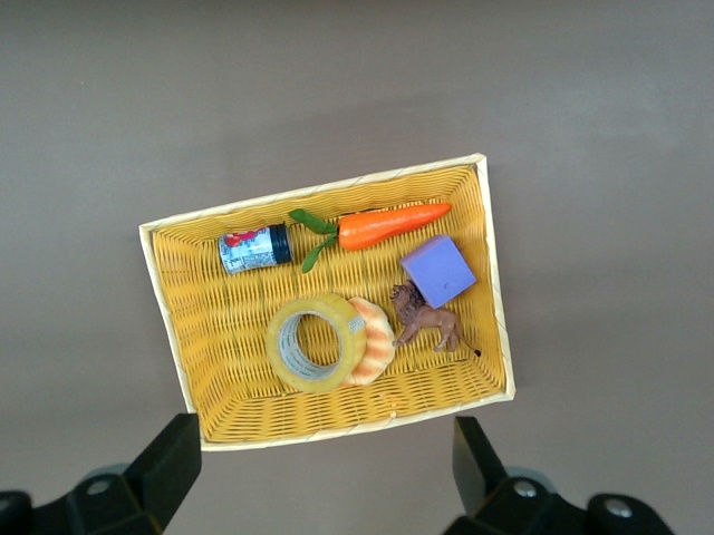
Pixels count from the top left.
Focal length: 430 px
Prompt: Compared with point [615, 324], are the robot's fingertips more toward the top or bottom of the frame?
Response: bottom

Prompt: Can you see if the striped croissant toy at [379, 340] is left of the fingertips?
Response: nope

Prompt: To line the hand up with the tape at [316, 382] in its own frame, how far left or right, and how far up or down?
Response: left: 3.6 centimeters; down: 11.0 centimeters

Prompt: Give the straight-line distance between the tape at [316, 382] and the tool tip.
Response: 34.4 centimeters

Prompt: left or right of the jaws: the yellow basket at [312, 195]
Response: left

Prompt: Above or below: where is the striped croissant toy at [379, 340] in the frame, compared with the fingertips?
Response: above

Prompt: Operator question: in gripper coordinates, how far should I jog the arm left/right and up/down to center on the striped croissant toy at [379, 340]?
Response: right: 3.8 centimeters; down: 6.8 centimeters

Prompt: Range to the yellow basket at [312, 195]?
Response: 47.8 centimeters

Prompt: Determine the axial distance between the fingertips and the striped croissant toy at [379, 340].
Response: 35.6 centimeters

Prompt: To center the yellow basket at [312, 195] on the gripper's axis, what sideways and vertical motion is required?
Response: left: 3.8 centimeters; up: 10.4 centimeters

